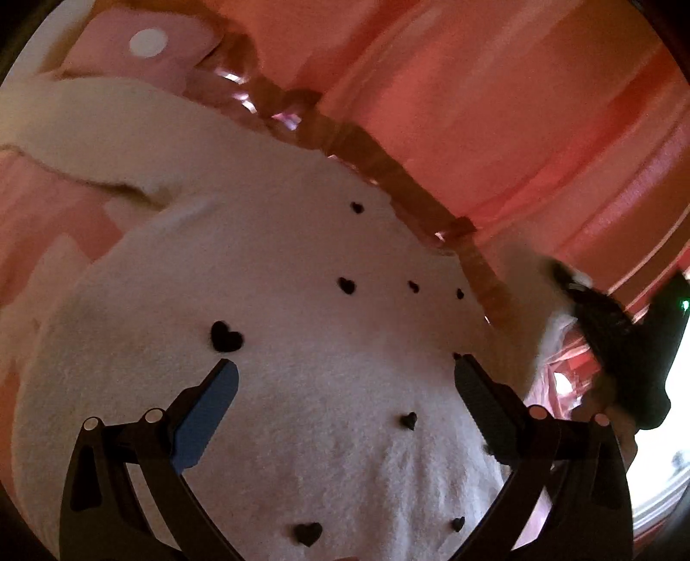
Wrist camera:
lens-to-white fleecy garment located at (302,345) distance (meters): 0.177
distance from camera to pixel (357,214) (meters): 0.332
